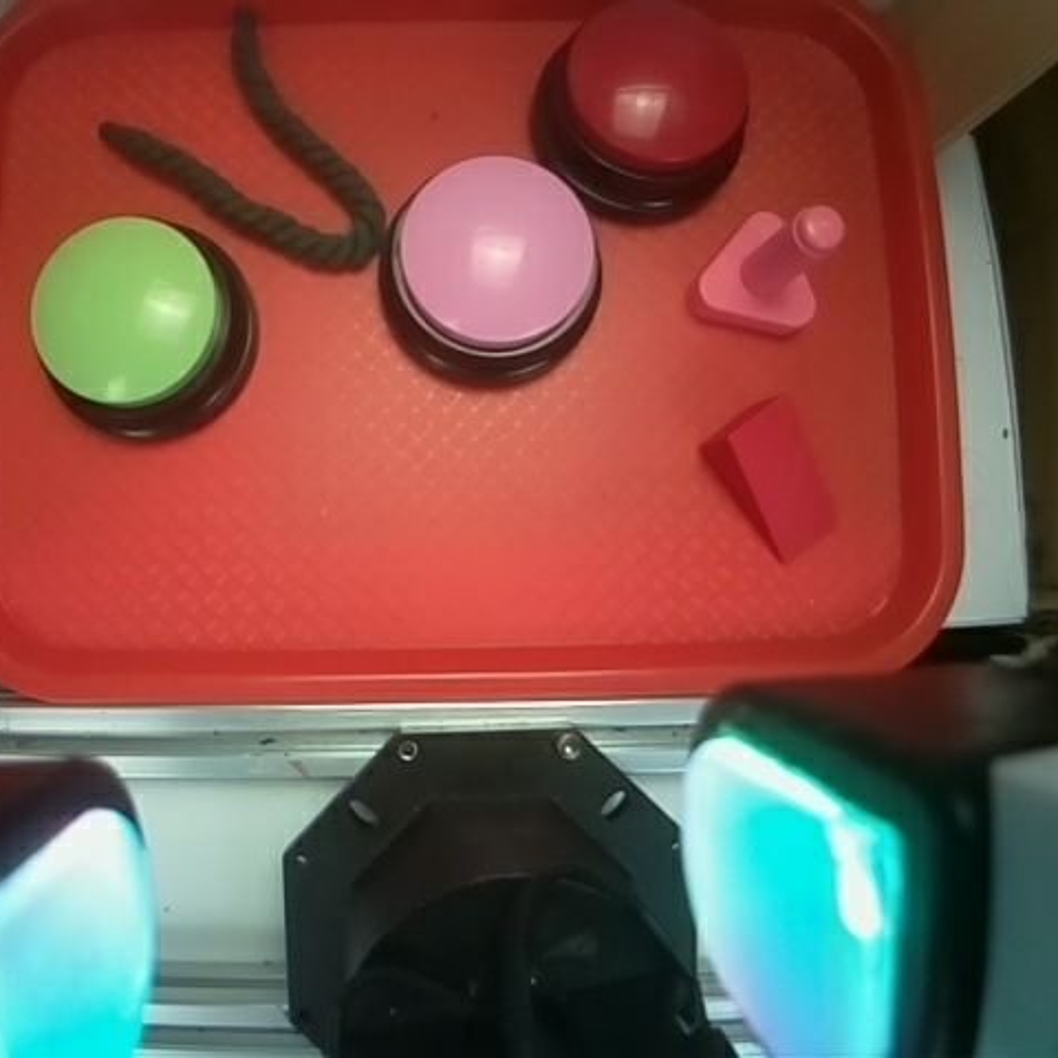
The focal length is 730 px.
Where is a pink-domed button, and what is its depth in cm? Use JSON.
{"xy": [492, 261], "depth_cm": 25.3}
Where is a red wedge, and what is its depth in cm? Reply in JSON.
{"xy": [774, 472], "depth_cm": 27.8}
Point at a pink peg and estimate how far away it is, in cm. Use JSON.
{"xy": [770, 276], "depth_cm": 26.6}
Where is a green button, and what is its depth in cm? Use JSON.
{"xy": [128, 316], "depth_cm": 25.2}
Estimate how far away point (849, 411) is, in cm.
28.9
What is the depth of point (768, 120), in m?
0.294
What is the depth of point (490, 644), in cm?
28.3
